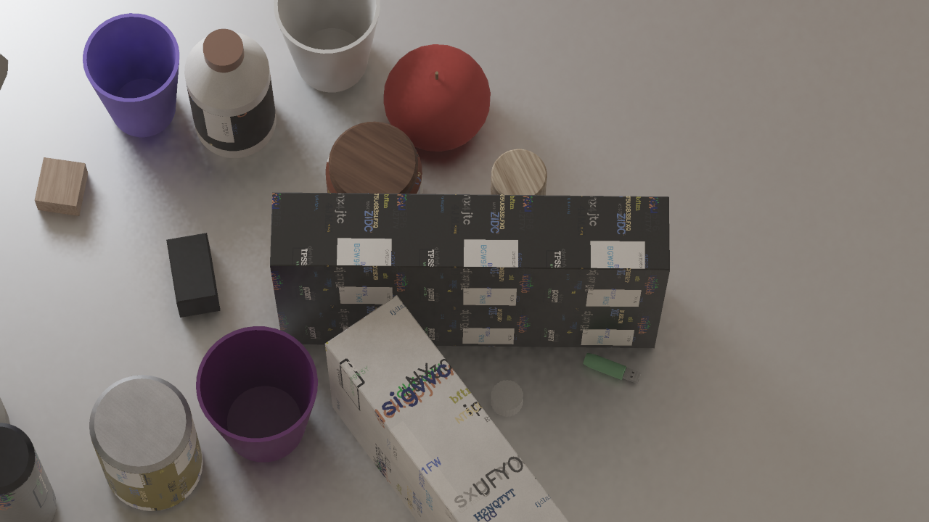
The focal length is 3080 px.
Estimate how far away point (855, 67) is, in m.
2.428
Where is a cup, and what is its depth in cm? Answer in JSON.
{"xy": [329, 39], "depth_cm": 243.0}
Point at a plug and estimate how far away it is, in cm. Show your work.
Position in the image: (611, 367)
Opposite edges: (585, 358), (639, 378)
Size in pixels = √((639 - 585)² + (378 - 358)²) = 58 px
Actual size ≈ 4.3 cm
Distance = focal length · actual size / size in pixels = 3080 · 4.3 / 58 = 228.3 cm
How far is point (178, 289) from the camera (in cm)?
232.5
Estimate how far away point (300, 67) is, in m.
2.383
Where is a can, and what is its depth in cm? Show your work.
Position in the image: (146, 442)
Opposite edges: (97, 456), (195, 430)
Size in pixels = √((195 - 97)² + (456 - 430)²) = 101 px
Actual size ≈ 7.2 cm
Distance = focal length · actual size / size in pixels = 3080 · 7.2 / 101 = 219.6 cm
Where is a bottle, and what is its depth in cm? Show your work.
Position in the image: (231, 93)
Opposite edges: (189, 100), (271, 86)
Size in pixels = √((271 - 189)² + (100 - 86)²) = 83 px
Actual size ≈ 6.3 cm
Distance = focal length · actual size / size in pixels = 3080 · 6.3 / 83 = 233.8 cm
